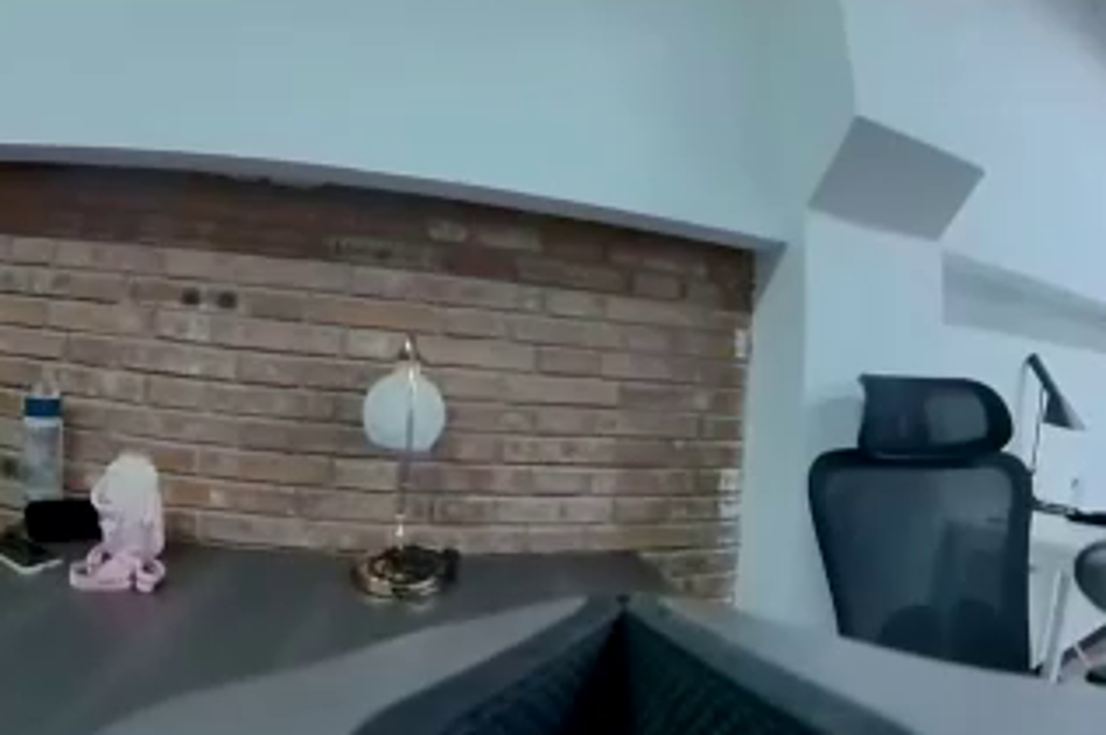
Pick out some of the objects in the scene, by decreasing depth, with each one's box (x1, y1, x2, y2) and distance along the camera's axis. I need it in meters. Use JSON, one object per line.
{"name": "black office chair", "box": [808, 374, 1032, 672], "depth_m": 0.861}
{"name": "gold table lamp", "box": [354, 336, 458, 602], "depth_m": 0.778}

